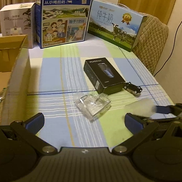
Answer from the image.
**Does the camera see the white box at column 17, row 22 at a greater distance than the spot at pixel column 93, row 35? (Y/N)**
N

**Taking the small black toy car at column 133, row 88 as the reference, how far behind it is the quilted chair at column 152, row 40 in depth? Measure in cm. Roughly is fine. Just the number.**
40

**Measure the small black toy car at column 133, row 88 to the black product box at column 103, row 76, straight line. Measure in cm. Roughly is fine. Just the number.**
11

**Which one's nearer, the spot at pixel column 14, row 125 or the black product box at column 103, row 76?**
spot at pixel column 14, row 125

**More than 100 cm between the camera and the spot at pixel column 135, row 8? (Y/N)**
N

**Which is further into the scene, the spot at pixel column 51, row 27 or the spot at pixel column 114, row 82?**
spot at pixel column 51, row 27

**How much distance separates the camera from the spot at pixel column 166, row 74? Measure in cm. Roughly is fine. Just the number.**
89

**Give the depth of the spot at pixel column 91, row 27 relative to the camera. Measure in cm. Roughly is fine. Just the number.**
62

